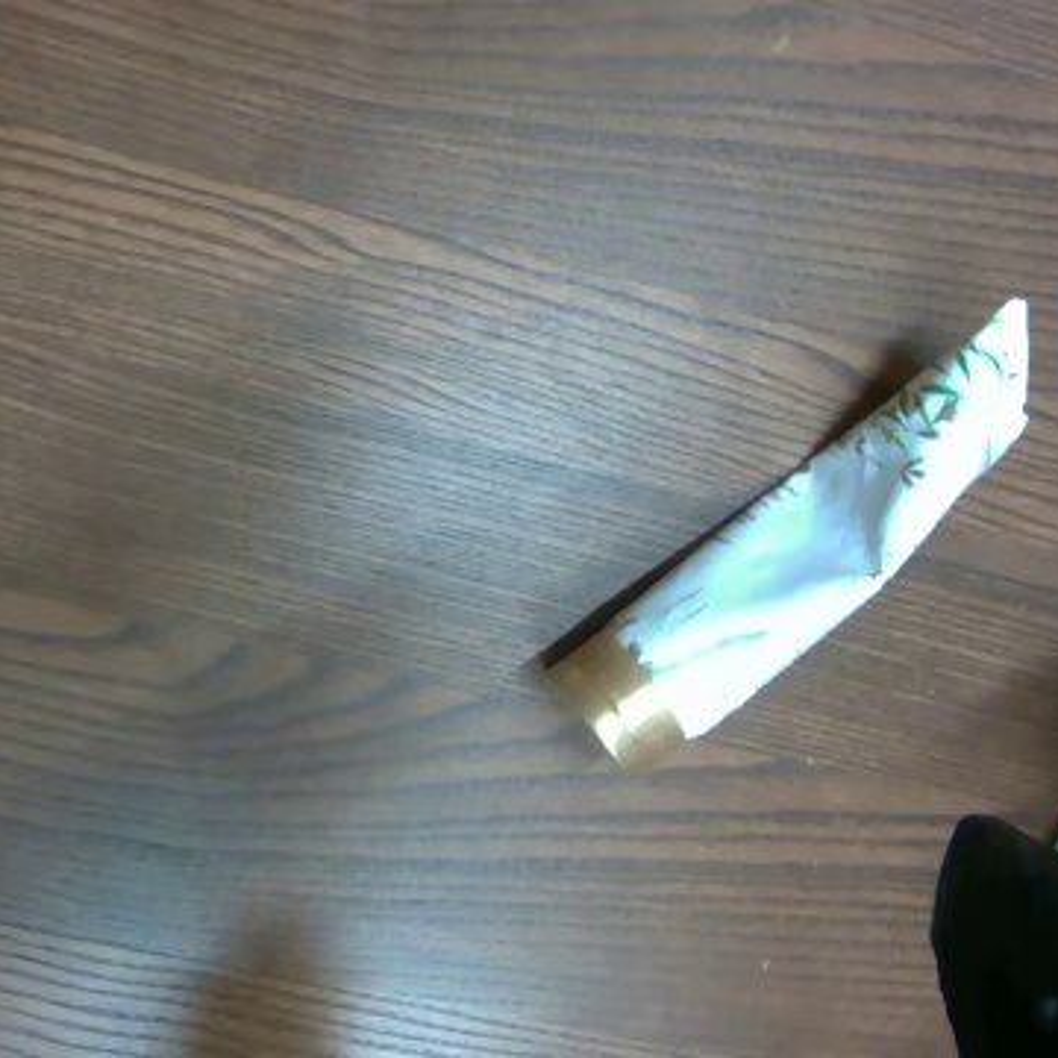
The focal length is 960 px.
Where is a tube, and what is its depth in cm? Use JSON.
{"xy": [786, 571], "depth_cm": 33.7}
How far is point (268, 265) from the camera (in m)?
0.35
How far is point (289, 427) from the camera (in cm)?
34.9
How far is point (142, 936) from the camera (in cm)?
35.2
